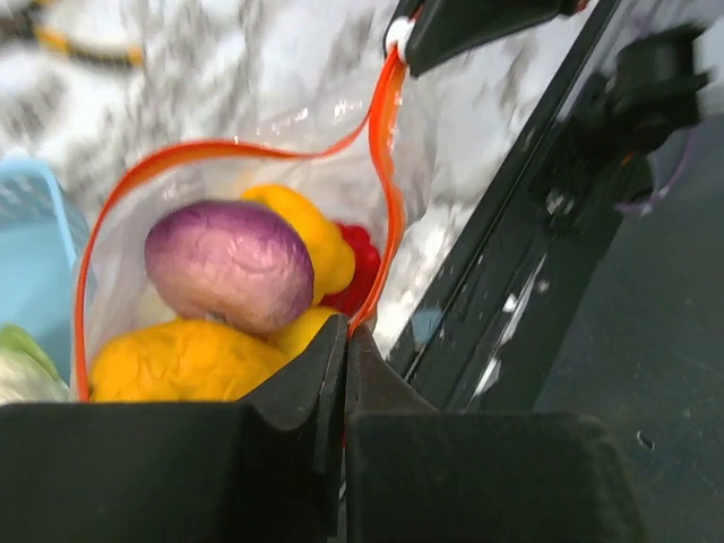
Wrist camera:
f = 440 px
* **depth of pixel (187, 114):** 40.8 cm
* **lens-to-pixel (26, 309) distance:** 34.8 cm
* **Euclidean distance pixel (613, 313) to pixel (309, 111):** 39.0 cm
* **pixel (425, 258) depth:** 44.2 cm
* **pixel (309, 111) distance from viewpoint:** 43.7 cm
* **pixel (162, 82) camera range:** 40.7 cm
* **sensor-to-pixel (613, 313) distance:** 48.3 cm
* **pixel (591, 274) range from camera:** 48.4 cm
